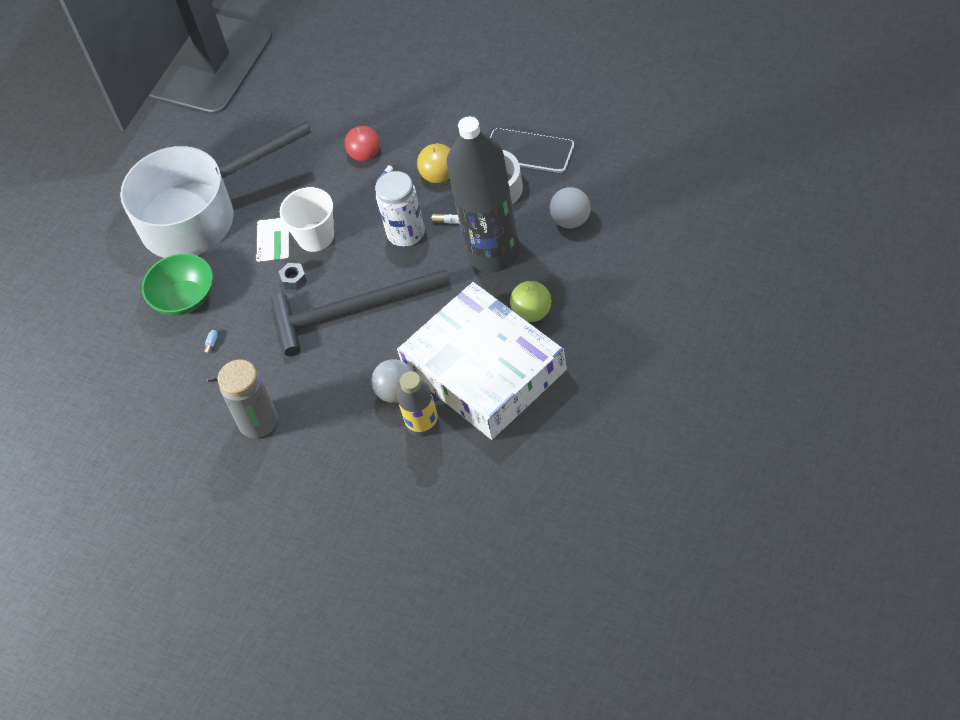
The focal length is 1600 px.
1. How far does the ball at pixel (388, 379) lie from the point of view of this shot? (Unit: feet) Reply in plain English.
The z-distance from the camera to the ball at pixel (388, 379) is 8.0 ft.
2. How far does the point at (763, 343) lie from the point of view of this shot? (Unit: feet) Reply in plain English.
The z-distance from the camera to the point at (763, 343) is 8.1 ft.
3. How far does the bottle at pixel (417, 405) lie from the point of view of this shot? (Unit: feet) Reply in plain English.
The z-distance from the camera to the bottle at pixel (417, 405) is 7.8 ft.
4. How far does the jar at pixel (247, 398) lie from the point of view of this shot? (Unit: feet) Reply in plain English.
The z-distance from the camera to the jar at pixel (247, 398) is 7.8 ft.
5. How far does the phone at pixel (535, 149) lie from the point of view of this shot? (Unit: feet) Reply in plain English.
The z-distance from the camera to the phone at pixel (535, 149) is 8.9 ft.
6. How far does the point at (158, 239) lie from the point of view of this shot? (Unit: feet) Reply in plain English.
The z-distance from the camera to the point at (158, 239) is 8.7 ft.
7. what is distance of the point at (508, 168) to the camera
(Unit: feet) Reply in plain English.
Measured from the camera, the point at (508, 168) is 8.8 ft away.
